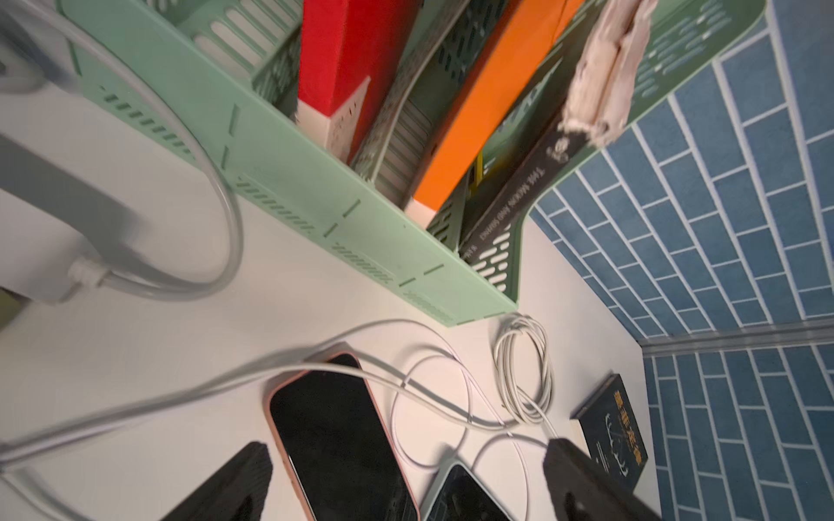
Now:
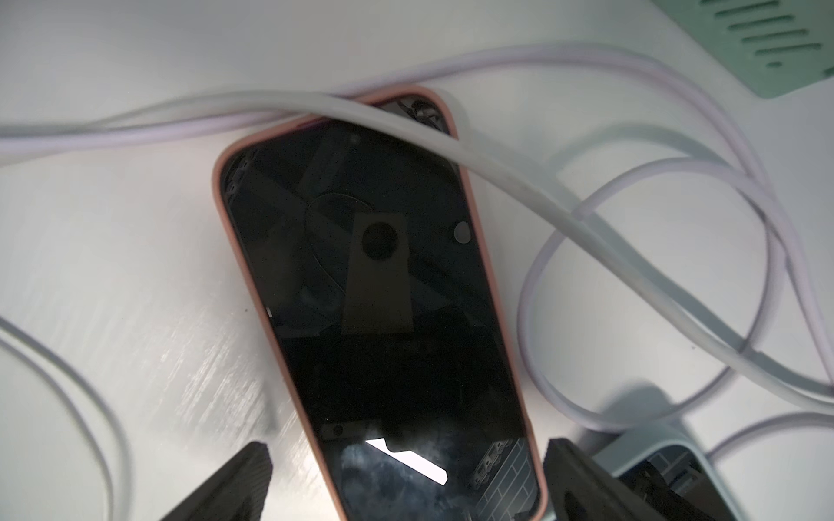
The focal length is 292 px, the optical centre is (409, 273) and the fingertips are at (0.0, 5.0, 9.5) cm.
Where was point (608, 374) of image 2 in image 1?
[428, 444]
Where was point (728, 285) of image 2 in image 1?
[457, 394]
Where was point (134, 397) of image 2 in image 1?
out of view
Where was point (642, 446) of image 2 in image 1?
[447, 471]
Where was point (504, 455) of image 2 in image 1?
[402, 504]
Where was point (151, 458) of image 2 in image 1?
out of view
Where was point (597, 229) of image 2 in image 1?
[412, 385]
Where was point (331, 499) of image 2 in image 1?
out of view
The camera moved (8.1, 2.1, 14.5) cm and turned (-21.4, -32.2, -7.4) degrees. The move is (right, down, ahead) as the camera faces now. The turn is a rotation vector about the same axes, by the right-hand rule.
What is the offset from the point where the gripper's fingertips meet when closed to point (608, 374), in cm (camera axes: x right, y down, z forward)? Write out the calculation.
In image 1: (428, 444)
Lens distortion: small, but non-square pixels can throw off triangulation
Depth by eye ≈ 11.5 cm
Right of the camera ≈ 7.9 cm
Down from the camera ≈ 3.7 cm
Offset = (right, down, depth) - fingertips = (7.9, 3.7, 11.5) - (0.0, 5.0, 9.5) = (7.9, -1.3, 2.0) cm
Would closing now pinch that exact spot? no
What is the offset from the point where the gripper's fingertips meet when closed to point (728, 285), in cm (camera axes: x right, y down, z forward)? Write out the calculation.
In image 1: (457, 394)
Lens distortion: small
Corrected for the turn = (457, 394) rotated by (21.4, 32.2, 7.4) degrees = (638, 310)
Shift in x = 638 - 728 = -90 px
Pixels from centre = 638 - 409 = 229 px
Depth = (focal length · move right - pixels from centre · move ahead) / shift = (292 · 8.1 - 229 · 14.5) / (-90) = (2365.2 - 3320.5) / (-90) = -955.3 / (-90) = 10.6 cm
Right of the camera = (x - centre x) · depth / focal length = (728 - 409) · 10.6 / 292 = 11.6 cm
Down from the camera = (y - centre y) · depth / focal length = (285 - 273) · 10.6 / 292 = 0.4 cm
Offset = (right, down, depth) - fingertips = (11.6, 0.4, 10.6) - (0.0, 5.0, 9.5) = (11.6, -4.6, 1.1) cm
Would closing now pinch that exact spot? no
